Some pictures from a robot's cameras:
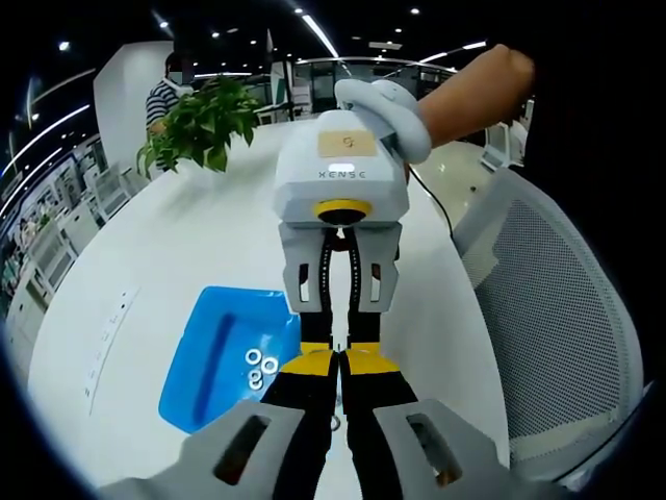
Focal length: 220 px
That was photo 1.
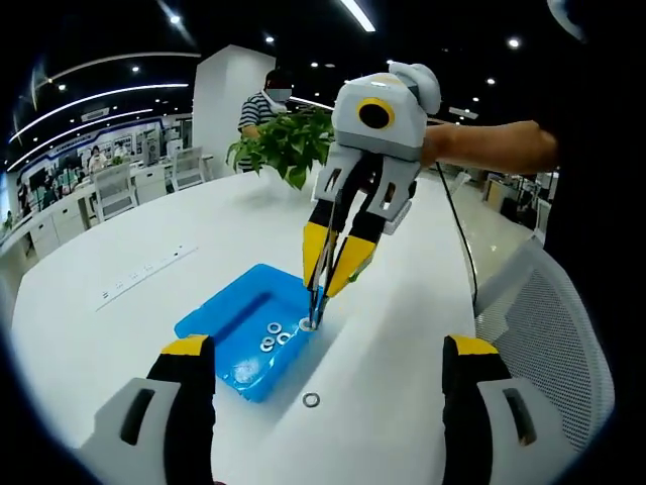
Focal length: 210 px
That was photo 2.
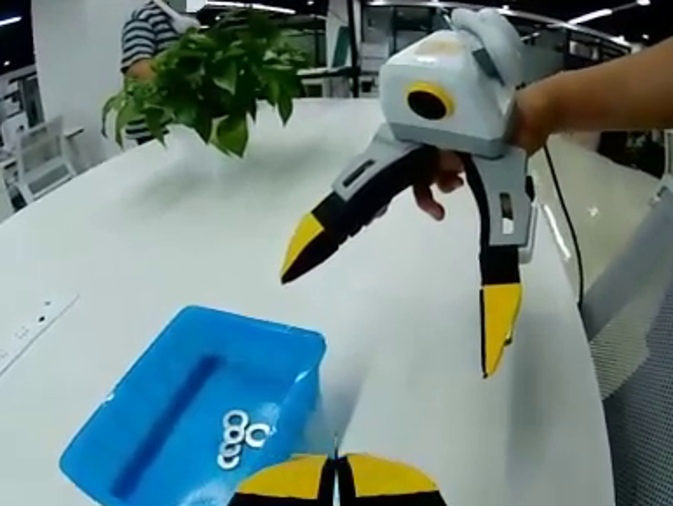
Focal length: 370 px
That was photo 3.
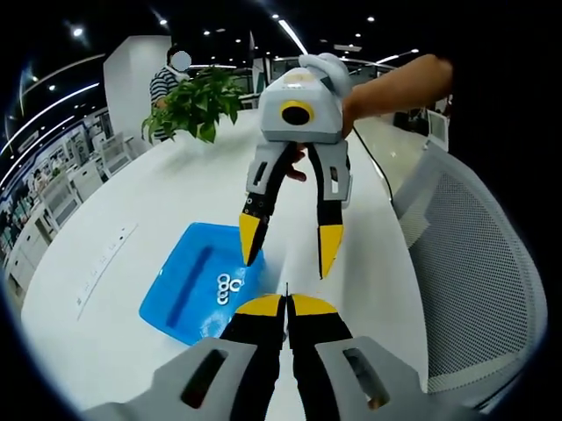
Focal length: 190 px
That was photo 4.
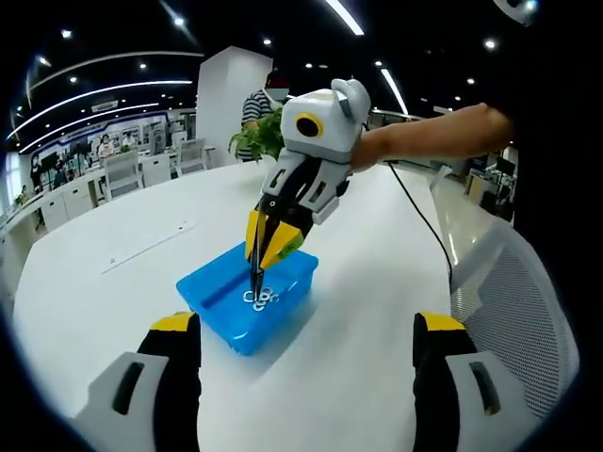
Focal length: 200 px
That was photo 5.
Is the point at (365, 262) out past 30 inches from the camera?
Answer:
No
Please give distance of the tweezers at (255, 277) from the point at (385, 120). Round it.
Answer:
About 245 inches
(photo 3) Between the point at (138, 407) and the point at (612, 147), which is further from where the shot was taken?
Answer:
The point at (612, 147)
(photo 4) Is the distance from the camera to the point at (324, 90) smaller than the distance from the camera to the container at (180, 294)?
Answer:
Yes
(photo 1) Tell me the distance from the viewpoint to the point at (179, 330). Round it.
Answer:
About 9 inches
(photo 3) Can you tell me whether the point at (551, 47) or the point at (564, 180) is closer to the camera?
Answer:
The point at (564, 180)
